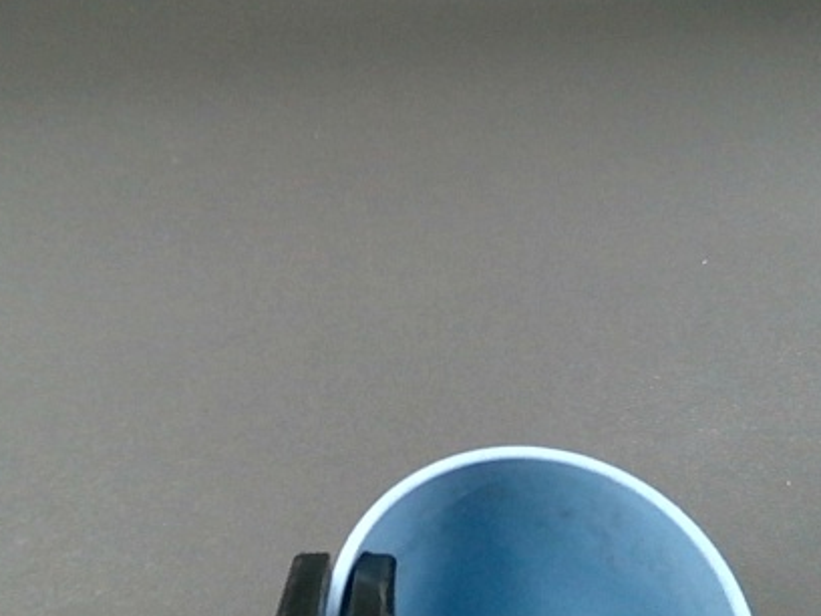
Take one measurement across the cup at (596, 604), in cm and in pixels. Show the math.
Actual size ≈ 7.7 cm
Edges: (333, 587), (749, 614)
Apparent size = √((749 − 333)² + (614 − 587)²) = 417 px
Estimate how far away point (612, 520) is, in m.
0.164
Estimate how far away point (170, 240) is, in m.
0.295
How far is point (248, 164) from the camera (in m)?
0.311
